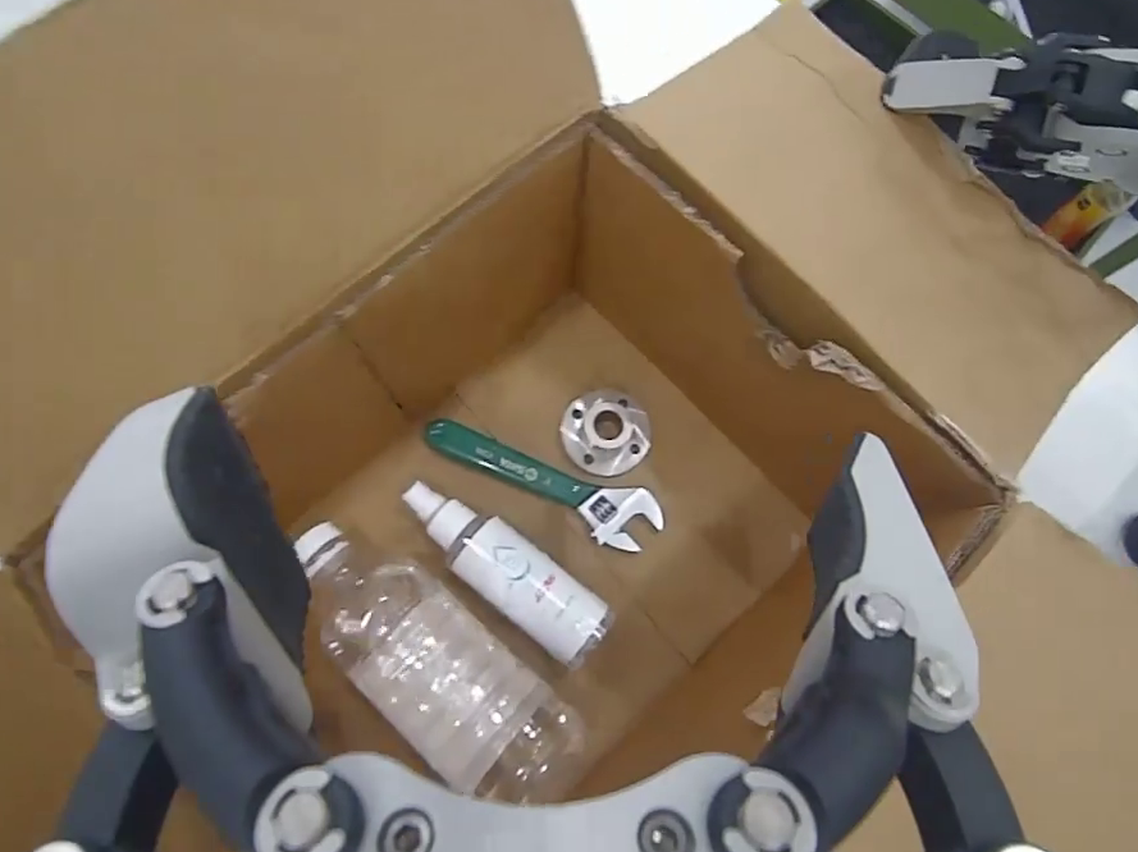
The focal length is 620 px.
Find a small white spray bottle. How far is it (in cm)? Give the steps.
Position in the image: (517, 578)
Edge pixels: (407, 490), (597, 644)
Size in pixels = √((597 - 407)² + (644 - 490)²) = 245 px
True size ≈ 13.9 cm
Distance from the camera = focal length × true size / size in pixels = 620 × 13.9 / 245 = 35.2 cm
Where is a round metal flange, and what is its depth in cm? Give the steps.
Position in the image: (602, 429)
Edge pixels: (572, 399), (637, 464)
Size in pixels = √((637 - 572)² + (464 - 399)²) = 92 px
True size ≈ 5.7 cm
Distance from the camera = focal length × true size / size in pixels = 620 × 5.7 / 92 = 38.4 cm
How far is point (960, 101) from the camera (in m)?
0.256
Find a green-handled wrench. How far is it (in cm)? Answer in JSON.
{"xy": [608, 508], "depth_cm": 37.2}
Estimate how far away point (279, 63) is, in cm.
20.9
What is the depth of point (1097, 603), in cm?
20.4
